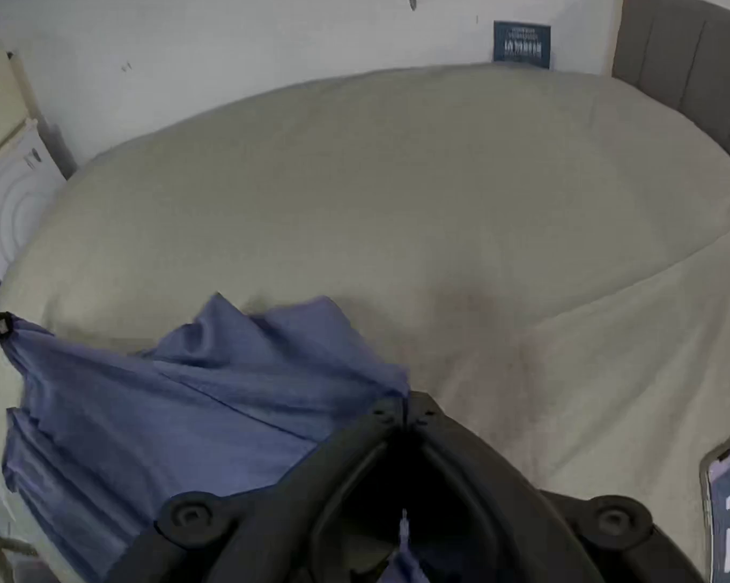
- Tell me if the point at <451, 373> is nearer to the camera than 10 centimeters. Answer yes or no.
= no
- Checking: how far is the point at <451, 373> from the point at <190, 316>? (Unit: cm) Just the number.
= 25.3
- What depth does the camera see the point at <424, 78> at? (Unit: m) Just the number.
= 0.554
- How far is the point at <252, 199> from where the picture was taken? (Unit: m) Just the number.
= 0.374
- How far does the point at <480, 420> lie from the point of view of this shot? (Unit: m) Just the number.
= 0.184
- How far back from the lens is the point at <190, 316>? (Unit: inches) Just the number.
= 11.1
